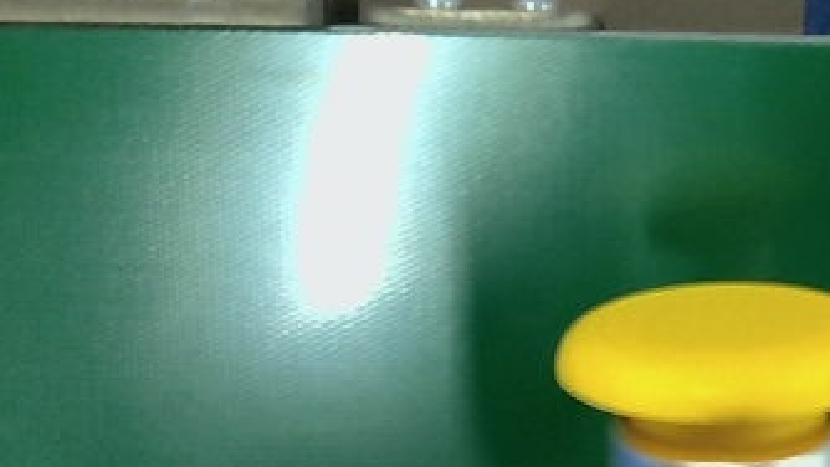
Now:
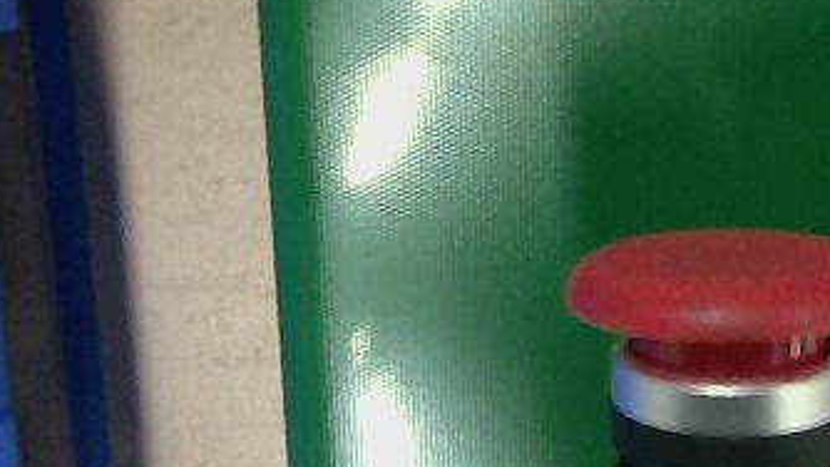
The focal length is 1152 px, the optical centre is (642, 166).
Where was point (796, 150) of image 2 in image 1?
[510, 267]
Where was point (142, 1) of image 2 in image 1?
out of view
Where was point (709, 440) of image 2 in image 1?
moved
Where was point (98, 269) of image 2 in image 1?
out of view
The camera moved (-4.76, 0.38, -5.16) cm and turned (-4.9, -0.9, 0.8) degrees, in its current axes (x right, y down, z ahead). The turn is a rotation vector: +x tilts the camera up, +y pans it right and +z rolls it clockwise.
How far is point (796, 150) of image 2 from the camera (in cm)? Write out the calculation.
Same point in image 1: (510, 267)
Lens distortion: small
With the camera's turn undone = (510, 267) rotated by (4.9, 0.9, -0.8) degrees = (530, 170)
Disparity in x = 530 - 796 = -266 px
Pixels from centre = 530 - 642 = -112 px
Depth = (focal length * move right - pixels from centre * move ahead) / disparity = (1152 * (-4.76) - (-112) * (-5.16)) / (-266) = (-5483.52 - 577.92) / (-266) = -6061.44 / (-266) = 22.8 cm
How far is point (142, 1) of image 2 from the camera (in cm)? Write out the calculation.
Same point in image 1: out of view, so can't triangulate
Depth by eye ~ 29.0 cm
